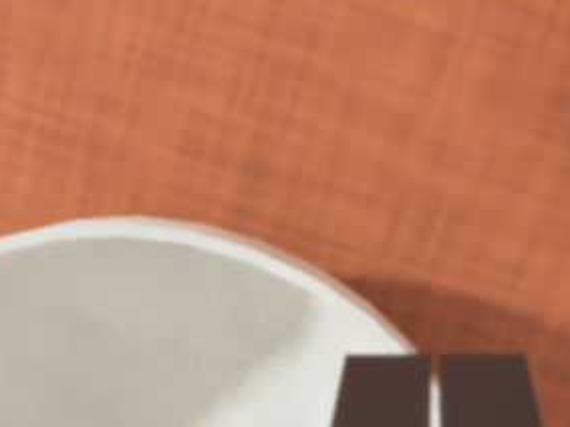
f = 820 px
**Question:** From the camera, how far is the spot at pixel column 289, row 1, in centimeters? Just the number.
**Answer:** 20.9

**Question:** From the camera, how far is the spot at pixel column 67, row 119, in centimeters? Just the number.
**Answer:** 23.2

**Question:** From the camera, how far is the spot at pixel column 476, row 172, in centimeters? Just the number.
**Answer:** 21.3

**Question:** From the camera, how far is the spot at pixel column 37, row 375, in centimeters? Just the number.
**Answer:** 24.8

